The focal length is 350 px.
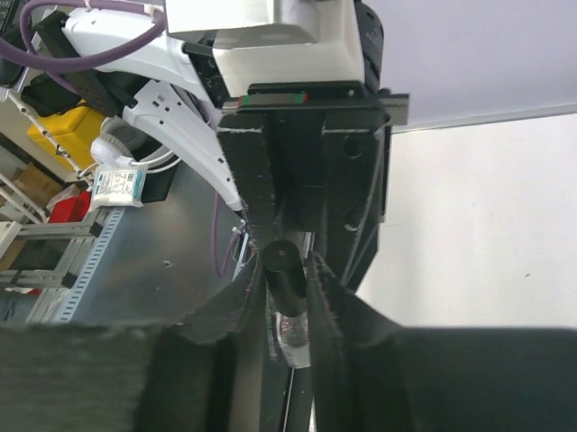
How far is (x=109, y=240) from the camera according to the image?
2.510 ft

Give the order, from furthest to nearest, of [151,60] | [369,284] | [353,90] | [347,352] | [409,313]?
[369,284]
[409,313]
[151,60]
[353,90]
[347,352]

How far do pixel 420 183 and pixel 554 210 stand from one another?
7.46 inches

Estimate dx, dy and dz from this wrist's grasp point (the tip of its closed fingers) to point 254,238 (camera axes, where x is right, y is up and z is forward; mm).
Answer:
(-15, 9, 18)

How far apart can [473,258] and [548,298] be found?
3.81 inches

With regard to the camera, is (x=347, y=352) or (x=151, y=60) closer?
(x=347, y=352)

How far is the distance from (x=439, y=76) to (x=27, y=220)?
2.51m

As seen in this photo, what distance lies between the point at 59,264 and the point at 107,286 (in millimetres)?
174

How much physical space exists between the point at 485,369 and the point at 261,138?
120 millimetres

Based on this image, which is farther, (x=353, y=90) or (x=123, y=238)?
(x=123, y=238)

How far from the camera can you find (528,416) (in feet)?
0.09

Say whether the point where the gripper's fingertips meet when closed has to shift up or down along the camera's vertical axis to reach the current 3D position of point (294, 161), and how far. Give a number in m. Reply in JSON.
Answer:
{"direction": "up", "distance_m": 0.045}

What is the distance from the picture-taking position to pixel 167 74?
12.64 inches

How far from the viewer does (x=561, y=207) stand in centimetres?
49.3

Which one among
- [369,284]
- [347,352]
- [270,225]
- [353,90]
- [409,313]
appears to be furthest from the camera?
[369,284]

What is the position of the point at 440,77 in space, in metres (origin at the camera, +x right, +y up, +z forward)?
(0.272, 0.258, 0.629)

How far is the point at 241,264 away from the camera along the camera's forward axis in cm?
61.6

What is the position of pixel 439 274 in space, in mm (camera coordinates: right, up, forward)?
(213, -76, 497)

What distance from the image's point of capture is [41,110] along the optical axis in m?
2.16

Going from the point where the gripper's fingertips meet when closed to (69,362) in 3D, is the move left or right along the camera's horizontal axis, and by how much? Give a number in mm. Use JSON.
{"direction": "left", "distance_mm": 19}

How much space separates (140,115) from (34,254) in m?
0.62

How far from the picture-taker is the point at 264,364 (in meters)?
0.50

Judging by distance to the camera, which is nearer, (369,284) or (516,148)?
(369,284)

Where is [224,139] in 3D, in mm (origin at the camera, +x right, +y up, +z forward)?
(-26, 33, 142)

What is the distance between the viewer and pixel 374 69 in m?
0.18

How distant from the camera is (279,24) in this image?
0.316ft

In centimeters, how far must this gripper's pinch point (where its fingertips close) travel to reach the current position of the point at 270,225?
2.1
